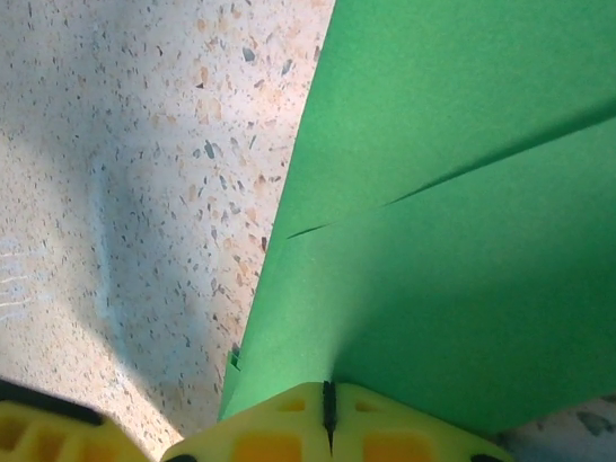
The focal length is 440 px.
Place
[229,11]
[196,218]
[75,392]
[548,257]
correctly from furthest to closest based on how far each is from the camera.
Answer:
[75,392] → [196,218] → [229,11] → [548,257]

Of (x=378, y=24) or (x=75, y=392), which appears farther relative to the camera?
(x=75, y=392)

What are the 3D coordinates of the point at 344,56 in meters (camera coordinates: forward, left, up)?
(0.078, -0.006, 0.031)

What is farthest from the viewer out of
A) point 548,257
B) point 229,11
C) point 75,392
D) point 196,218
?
point 75,392

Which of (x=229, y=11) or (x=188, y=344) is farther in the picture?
(x=188, y=344)

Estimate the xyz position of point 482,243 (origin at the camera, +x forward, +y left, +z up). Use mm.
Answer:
(65, -26, -2)

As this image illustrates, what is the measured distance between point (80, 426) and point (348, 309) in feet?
0.290

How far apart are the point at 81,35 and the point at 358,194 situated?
0.435 ft

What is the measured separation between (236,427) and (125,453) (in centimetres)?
6.9

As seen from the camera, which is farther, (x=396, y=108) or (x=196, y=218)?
(x=196, y=218)

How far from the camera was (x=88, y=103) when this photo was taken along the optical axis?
6.38 inches

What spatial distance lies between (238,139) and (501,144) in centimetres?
6.2

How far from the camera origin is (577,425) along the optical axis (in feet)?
0.200

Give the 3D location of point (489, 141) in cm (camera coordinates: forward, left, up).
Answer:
(6.3, -2.6, 1.3)

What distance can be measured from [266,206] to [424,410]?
0.054 meters

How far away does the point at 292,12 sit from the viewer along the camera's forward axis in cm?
8.8

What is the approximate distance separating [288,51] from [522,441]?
83 millimetres

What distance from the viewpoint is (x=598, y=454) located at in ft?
0.195

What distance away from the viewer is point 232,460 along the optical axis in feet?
0.210

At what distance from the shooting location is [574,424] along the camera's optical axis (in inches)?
2.40

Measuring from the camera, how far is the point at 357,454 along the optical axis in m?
0.063

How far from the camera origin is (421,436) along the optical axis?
0.068 m

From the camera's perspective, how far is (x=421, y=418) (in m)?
0.073
